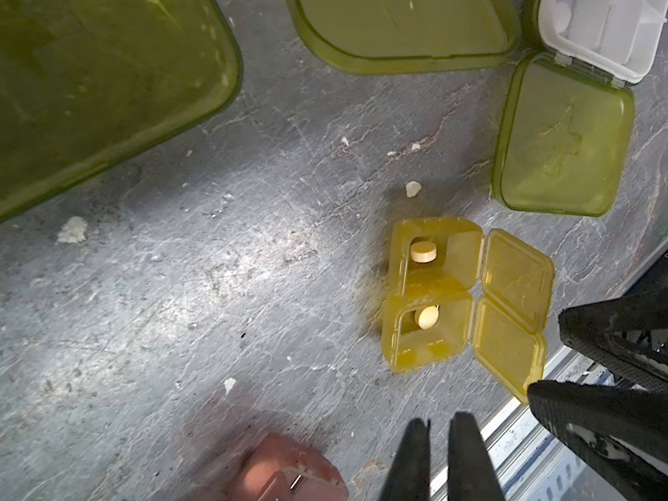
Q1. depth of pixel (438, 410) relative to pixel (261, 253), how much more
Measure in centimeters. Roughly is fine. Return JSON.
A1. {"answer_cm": 7}

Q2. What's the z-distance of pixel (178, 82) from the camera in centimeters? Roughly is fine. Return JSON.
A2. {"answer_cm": 13}

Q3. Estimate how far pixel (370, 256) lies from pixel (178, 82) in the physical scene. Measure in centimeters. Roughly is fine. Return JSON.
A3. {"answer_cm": 9}

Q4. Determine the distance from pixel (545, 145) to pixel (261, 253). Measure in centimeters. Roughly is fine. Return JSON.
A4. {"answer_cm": 14}

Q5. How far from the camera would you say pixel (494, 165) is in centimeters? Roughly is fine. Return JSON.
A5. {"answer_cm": 19}

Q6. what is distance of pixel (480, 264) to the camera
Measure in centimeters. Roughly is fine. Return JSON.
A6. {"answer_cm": 18}

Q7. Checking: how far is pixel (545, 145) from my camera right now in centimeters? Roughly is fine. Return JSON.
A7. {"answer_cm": 19}

